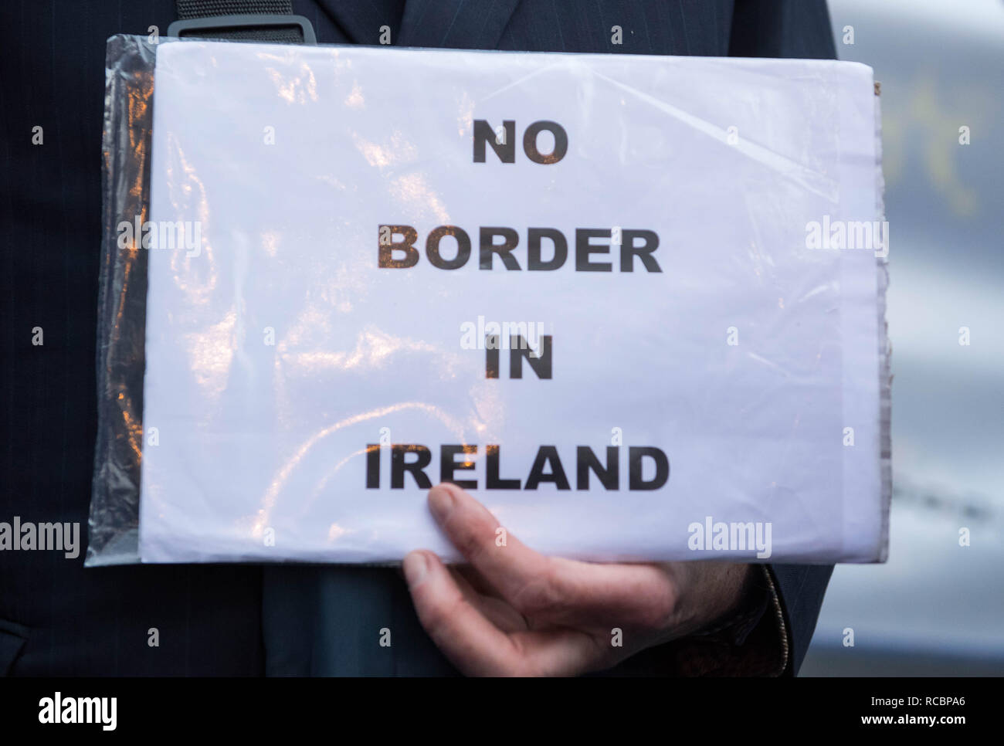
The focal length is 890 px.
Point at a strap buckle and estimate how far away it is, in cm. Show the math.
Position in the image: (241, 24)
Opposite edges: (167, 26), (312, 25)
Size in the image = sqrt((312 - 167)^2 + (26 - 25)^2) = 145 px
Real size: about 5.9 cm
Distance from the camera = focal length * real size / size in the image = 890 * 5.9 / 145 = 36.2 cm
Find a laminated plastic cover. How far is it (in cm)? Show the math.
Position in the image: (405, 350)
Opposite edges: (104, 295), (882, 313)
Size in the image = sqrt((882 - 104)^2 + (313 - 295)^2) = 778 px
Real size: about 31.4 cm
Distance from the camera = focal length * real size / size in the image = 890 * 31.4 / 778 = 35.9 cm
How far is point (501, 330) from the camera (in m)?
0.358
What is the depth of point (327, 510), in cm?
35.1
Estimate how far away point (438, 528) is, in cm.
35.6
